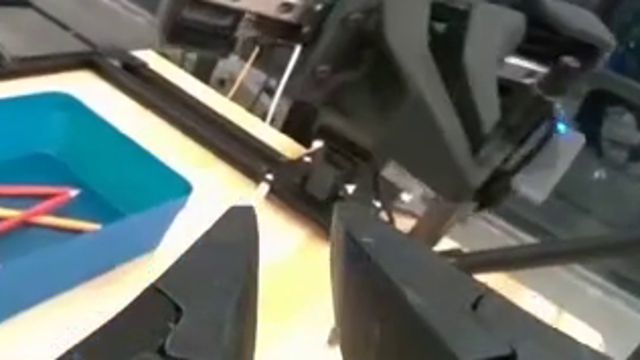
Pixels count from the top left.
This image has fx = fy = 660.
**From the camera, how far is pixel (114, 92)?
[A] 0.844 m
[B] 1.755 m**
[A] 0.844 m

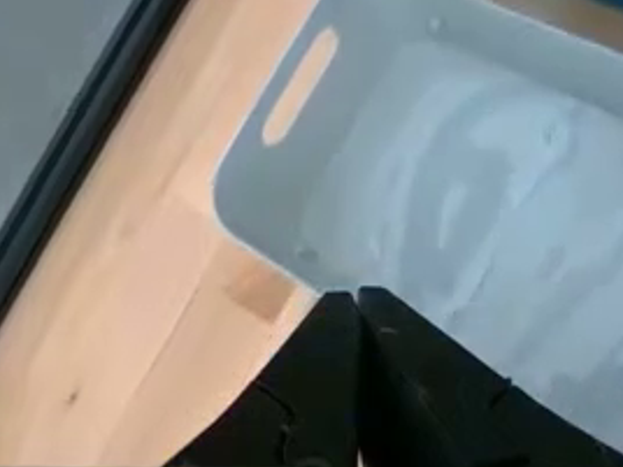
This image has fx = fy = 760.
**From the camera, how far is pixel (312, 175)?
[A] 0.613 m
[B] 1.698 m
[C] 1.020 m
[D] 0.369 m**
[D] 0.369 m

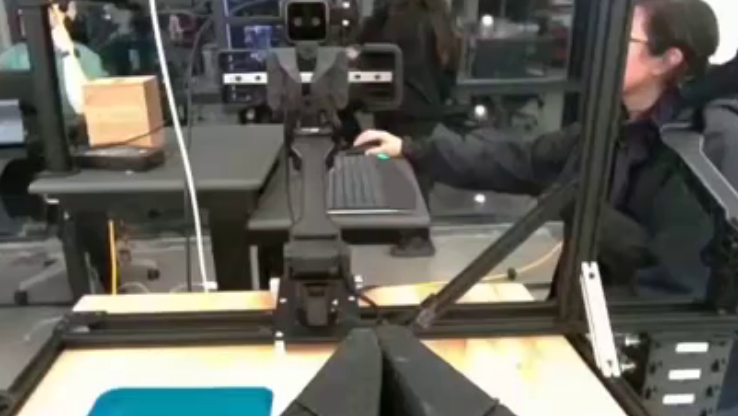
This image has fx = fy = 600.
**From the camera, how far is pixel (138, 116)?
[A] 4.248 m
[B] 2.347 m
[C] 7.690 m
[D] 1.296 m**
[D] 1.296 m

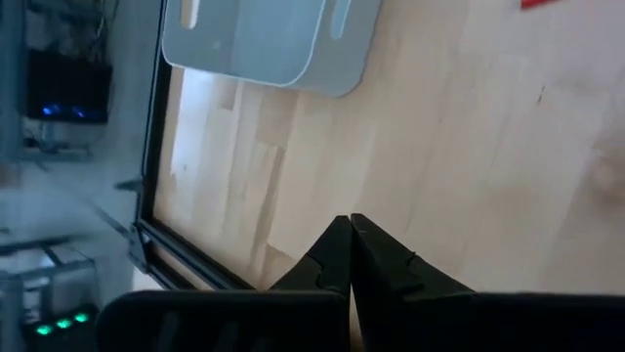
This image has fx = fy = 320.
**From the camera, how far is pixel (20, 158)?
[A] 2.338 m
[B] 0.645 m
[C] 1.228 m**
[A] 2.338 m

